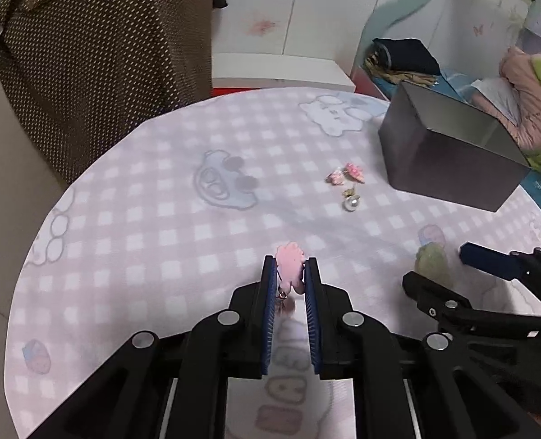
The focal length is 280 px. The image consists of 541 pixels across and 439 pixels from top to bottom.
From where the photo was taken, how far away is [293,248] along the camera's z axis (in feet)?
0.457

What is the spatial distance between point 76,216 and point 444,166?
11.79 inches

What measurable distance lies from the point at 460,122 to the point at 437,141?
120mm

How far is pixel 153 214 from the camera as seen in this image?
187 millimetres

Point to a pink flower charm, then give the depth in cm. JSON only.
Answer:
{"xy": [290, 259], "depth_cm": 13.4}

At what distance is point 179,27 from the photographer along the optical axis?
1.644 feet

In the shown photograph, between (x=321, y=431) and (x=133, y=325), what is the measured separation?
0.390 feet

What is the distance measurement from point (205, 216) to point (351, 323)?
138 mm

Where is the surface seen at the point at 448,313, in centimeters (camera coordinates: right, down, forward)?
(9.0, 5.1, 11.5)

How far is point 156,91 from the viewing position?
495 millimetres

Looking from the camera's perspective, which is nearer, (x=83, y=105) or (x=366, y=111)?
(x=366, y=111)

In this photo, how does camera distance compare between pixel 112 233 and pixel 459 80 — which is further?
pixel 459 80

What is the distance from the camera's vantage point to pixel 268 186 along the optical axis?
0.215 meters

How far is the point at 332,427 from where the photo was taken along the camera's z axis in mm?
116

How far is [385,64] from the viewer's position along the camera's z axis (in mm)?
978

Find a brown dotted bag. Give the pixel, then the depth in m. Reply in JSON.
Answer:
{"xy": [108, 55], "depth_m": 0.415}

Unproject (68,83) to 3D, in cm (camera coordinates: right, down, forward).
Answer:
(-47.6, -29.6, 45.2)

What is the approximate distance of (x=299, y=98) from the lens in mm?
301

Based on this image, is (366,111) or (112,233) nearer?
(112,233)
